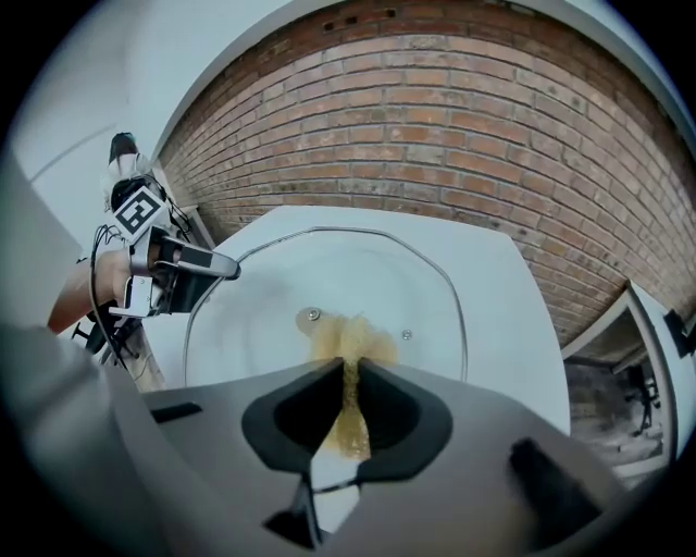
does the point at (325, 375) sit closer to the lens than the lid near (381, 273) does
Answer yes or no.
yes

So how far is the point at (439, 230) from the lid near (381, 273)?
Looks like 23.7 cm.

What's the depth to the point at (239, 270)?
Somewhere near 21.0 cm.

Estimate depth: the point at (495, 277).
Close to 25.5 cm.

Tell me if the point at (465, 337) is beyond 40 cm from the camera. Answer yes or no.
no

